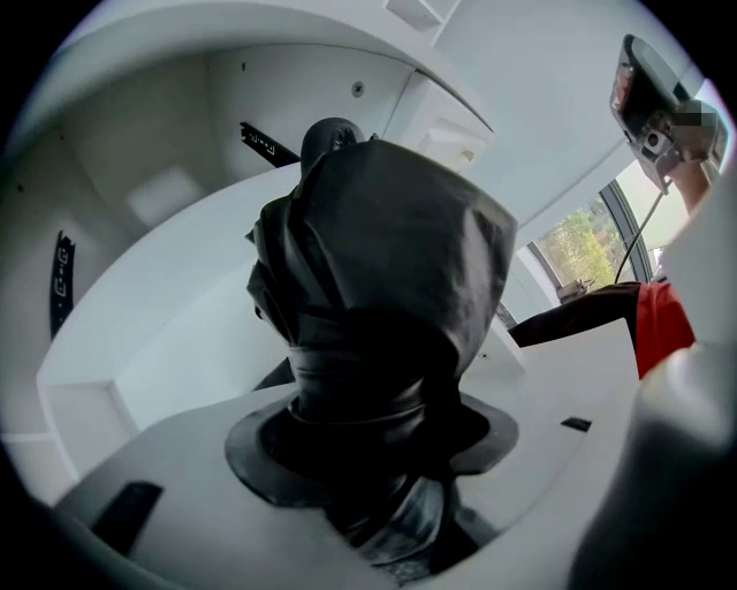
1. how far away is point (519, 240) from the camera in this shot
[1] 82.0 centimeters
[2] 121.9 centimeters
1
